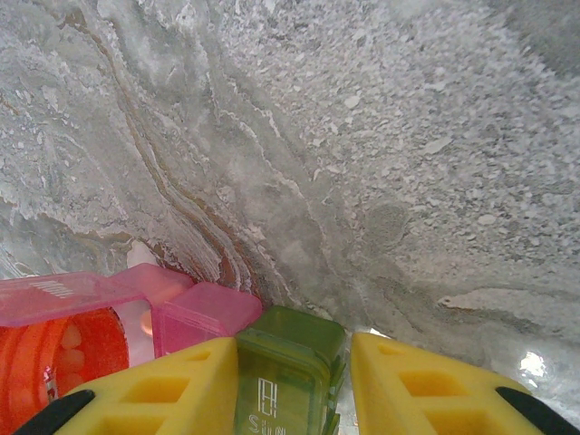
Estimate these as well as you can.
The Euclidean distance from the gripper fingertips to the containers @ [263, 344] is 0.9 centimeters.
